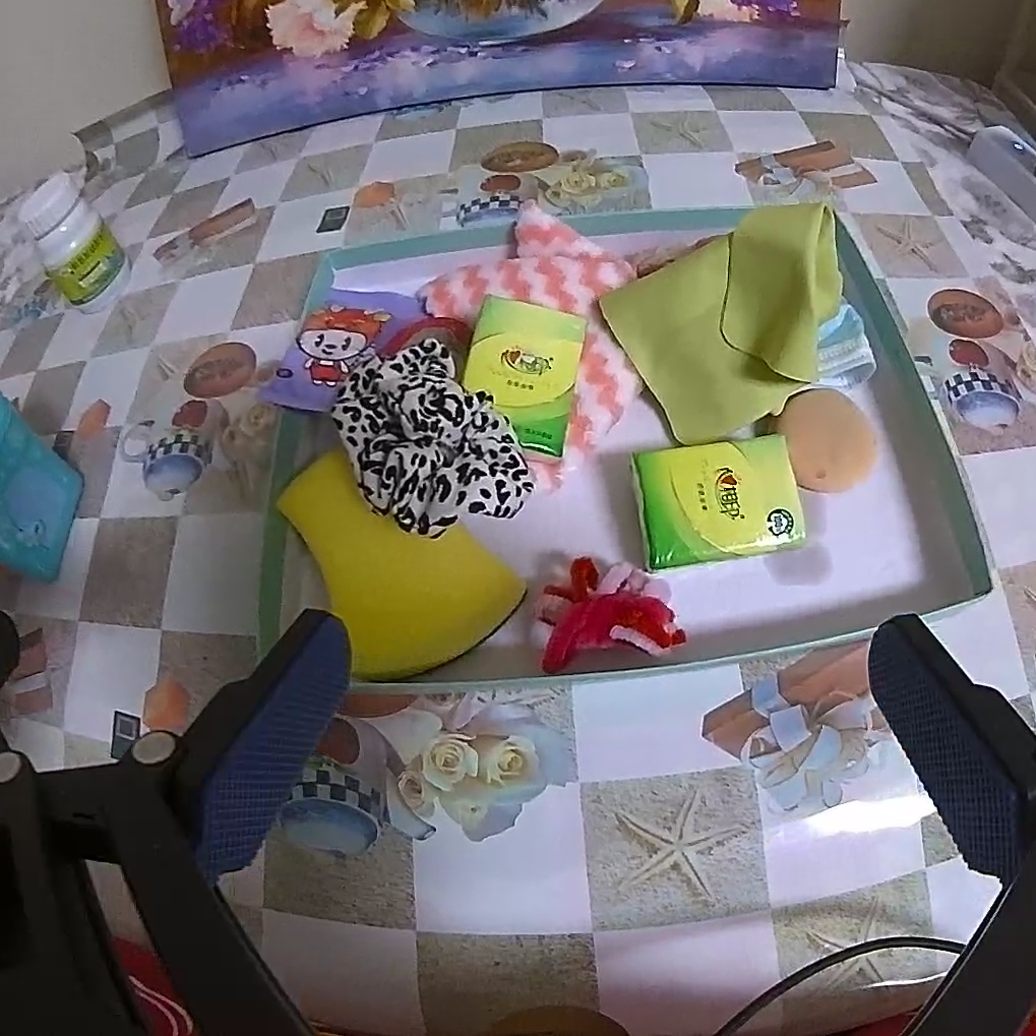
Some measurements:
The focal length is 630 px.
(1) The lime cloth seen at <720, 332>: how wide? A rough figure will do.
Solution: 4 in
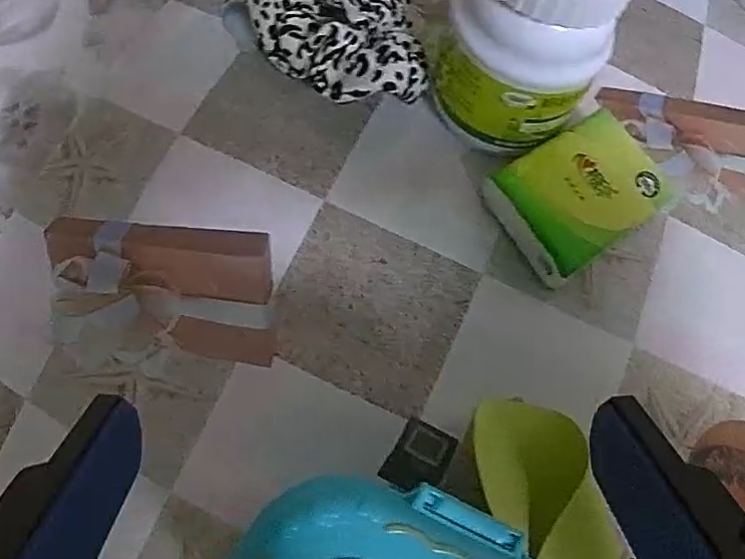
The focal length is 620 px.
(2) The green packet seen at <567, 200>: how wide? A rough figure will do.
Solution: 2 in
